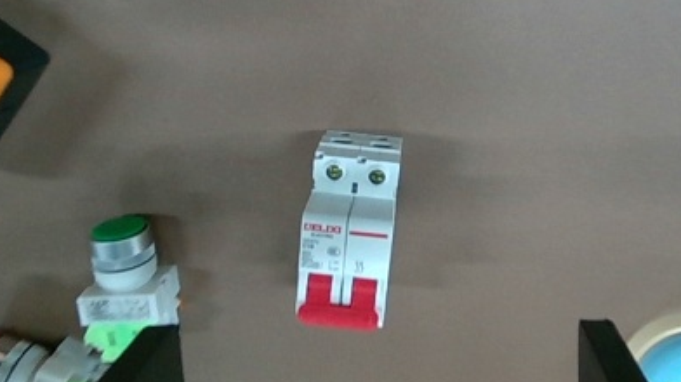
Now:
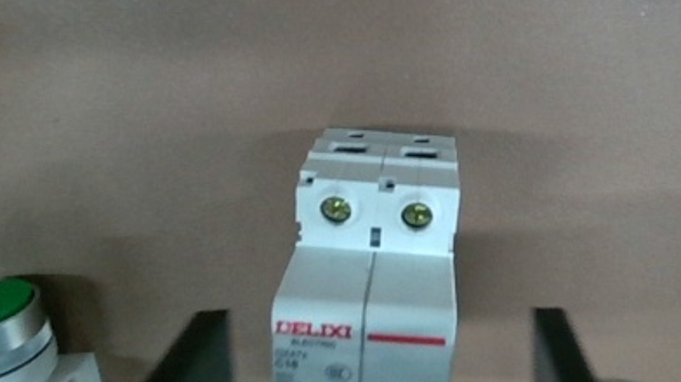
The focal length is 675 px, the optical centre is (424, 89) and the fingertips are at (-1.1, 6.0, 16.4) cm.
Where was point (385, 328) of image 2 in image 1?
[358, 228]
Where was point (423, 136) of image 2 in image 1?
[383, 136]
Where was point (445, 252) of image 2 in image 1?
[391, 197]
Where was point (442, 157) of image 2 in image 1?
[393, 147]
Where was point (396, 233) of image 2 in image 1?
[366, 186]
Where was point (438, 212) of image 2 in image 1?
[388, 175]
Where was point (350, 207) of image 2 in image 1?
[341, 171]
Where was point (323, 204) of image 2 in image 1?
[327, 169]
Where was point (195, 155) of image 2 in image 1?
[248, 143]
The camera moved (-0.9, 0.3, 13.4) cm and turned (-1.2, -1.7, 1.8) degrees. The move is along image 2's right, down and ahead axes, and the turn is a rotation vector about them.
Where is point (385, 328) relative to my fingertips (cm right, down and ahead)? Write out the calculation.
Same point in image 1: (358, 228)
Lens distortion: small
Without the rotation = (358, 228) rotated by (1.2, 1.7, -1.8) degrees = (383, 215)
Shift in y = 215 - 328 = -113 px
Pixels from centre = 215 - 89 = 126 px
Depth = (focal length * move down - pixels from centre * move ahead) / shift = (675 * 0.3 - 126 * 13.4) / (-113) = (202.5 - 1688.4) / (-113) = -1485.9 / (-113) = 13.1 cm
Right of the camera = (x - centre x) * depth / focal length = (385 - 424) * 13.1 / 675 = -0.8 cm
Down from the camera = (y - centre y) * depth / focal length = (328 - 89) * 13.1 / 675 = 4.6 cm
From the fingertips = (right, down, depth) - fingertips = (-0.8, 4.6, 13.1) - (-1.1, 6.0, 16.4) = (0.3, -1.4, -3.3) cm
Would the fingertips close on that exact spot? maybe
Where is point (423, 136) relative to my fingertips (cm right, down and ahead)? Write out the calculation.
Same point in image 1: (383, 136)
Lens distortion: small
Without the rotation = (383, 136) rotated by (1.2, 1.7, -1.8) degrees = (404, 123)
Shift in x = 404 - 423 = -19 px
Pixels from centre = 404 - 424 = -20 px
Depth = (focal length * move right - pixels from centre * move ahead) / shift = (675 * (-0.9) - (-20) * 13.4) / (-19) = (-607.5 - (-268)) / (-19) = -339.5 / (-19) = 17.9 cm
Right of the camera = (x - centre x) * depth / focal length = (423 - 424) * 17.9 / 675 = 0.0 cm
Down from the camera = (y - centre y) * depth / focal length = (136 - 89) * 17.9 / 675 = 1.2 cm
From the fingertips = (right, down, depth) - fingertips = (0.0, 1.2, 17.9) - (-1.1, 6.0, 16.4) = (1.1, -4.8, 1.5) cm
Would the fingertips close on that exact spot? no
